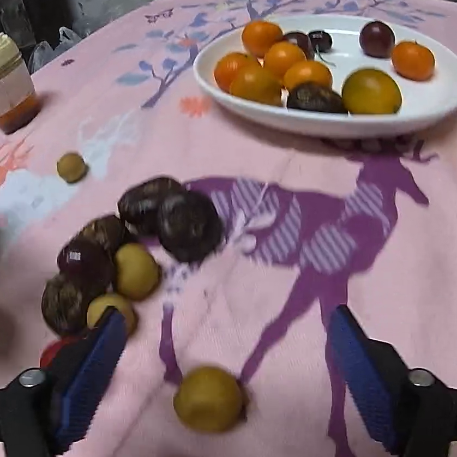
Carrying the dark wrinkled fruit near (191, 229) to the orange near (412, 59) means a horizontal move to the right in the frame.
The way the orange near (412, 59) must go, vertically in the frame, to land at the dark wrinkled fruit near (191, 229) is down.
compared to the white oval plate near (427, 101), the dark wrinkled fruit near (191, 229) is more to the left in this shot.
Vertical direction in the photo, the white oval plate near (427, 101) to the dark wrinkled fruit near (191, 229): down.
